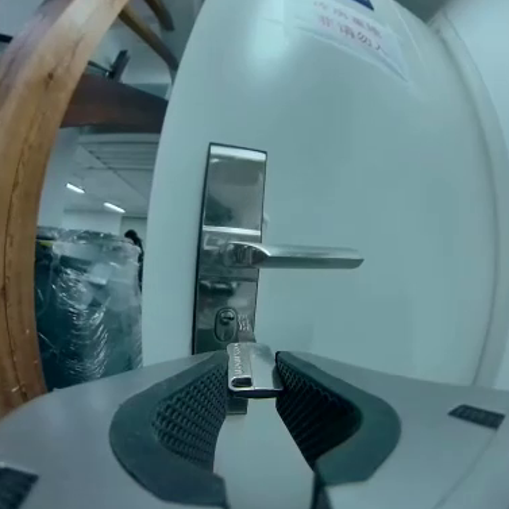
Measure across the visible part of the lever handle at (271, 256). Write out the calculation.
Real size ≈ 13.8 cm
Edge pixels: (221, 253), (361, 263)
Apparent size = sqrt((361 - 221)^2 + (263 - 253)^2) = 140 px
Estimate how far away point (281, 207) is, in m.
0.230
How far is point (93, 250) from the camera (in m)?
0.700
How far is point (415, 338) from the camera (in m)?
0.283
